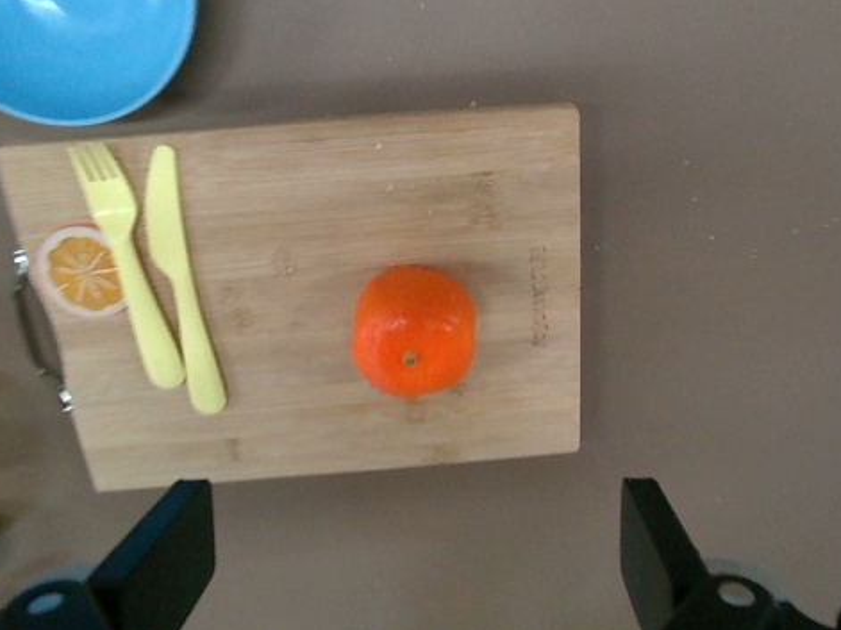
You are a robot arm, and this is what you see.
Question: the orange near [415, 318] how wide
Answer: ~6.6 cm

Question: depth from camera for the cutting board near [300, 211]
Answer: ~40.4 cm

Question: Length of the straight line joining the cutting board near [300, 211] and the orange near [415, 318]?
Answer: ~9.6 cm

